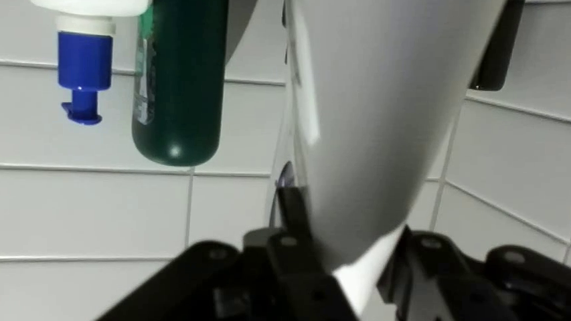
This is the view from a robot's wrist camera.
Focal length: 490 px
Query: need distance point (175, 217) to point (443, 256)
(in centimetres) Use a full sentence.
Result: The segment joining point (175, 217) and point (443, 256) has a length of 28.1 centimetres.
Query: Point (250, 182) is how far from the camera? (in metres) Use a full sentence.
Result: The camera sees point (250, 182) at a depth of 0.386 metres.
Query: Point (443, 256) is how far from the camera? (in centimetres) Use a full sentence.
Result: Seen from the camera, point (443, 256) lies at a depth of 12.6 centimetres.
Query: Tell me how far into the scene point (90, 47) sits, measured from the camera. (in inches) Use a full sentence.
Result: Looking through the camera, point (90, 47) is about 10.3 inches away.
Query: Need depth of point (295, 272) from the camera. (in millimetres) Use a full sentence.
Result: From the viewpoint of this photo, point (295, 272) is 111 millimetres away.
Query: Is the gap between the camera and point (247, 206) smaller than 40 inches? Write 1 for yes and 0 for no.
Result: 1
